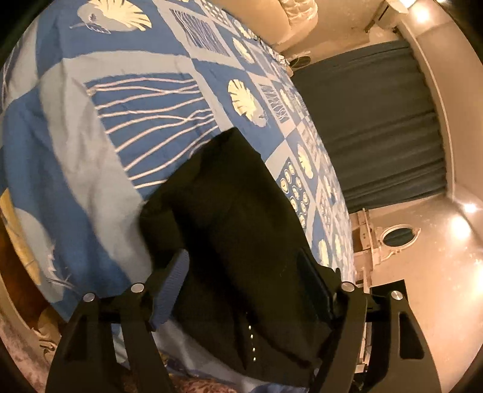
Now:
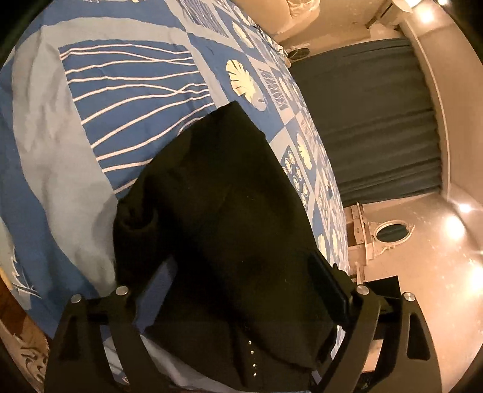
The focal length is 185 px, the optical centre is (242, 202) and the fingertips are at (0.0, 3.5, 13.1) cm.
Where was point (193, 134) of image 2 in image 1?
[202, 157]
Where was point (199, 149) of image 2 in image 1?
[208, 169]
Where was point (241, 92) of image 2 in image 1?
[242, 111]
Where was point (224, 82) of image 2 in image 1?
[226, 104]
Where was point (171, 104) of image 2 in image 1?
[182, 131]
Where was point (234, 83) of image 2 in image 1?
[235, 103]
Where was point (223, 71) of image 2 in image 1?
[225, 93]
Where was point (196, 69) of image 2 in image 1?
[201, 95]
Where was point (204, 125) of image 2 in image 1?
[210, 148]
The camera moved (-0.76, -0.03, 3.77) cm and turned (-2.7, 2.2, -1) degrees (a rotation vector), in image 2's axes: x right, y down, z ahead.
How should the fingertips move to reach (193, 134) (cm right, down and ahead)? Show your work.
In image 1: (202, 157)
Lens distortion: too large to triangulate
Estimated depth ≈ 14.2 cm
Right of the camera ≈ -4.0 cm
Down from the camera ≈ -5.6 cm
From the fingertips = (right, down, depth) - fingertips = (-4.0, -5.6, 14.2) - (0.0, 3.5, 13.1) = (-4.0, -9.1, 1.1) cm
Between the fingers? no
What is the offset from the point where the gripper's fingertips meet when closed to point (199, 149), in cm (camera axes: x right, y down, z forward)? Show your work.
In image 1: (208, 169)
Lens distortion: too large to triangulate
Estimated depth ≈ 14.0 cm
Right of the camera ≈ -3.4 cm
Down from the camera ≈ -4.1 cm
From the fingertips = (right, down, depth) - fingertips = (-3.4, -4.1, 14.0) - (0.0, 3.5, 13.1) = (-3.4, -7.6, 0.9) cm
Between the fingers? no
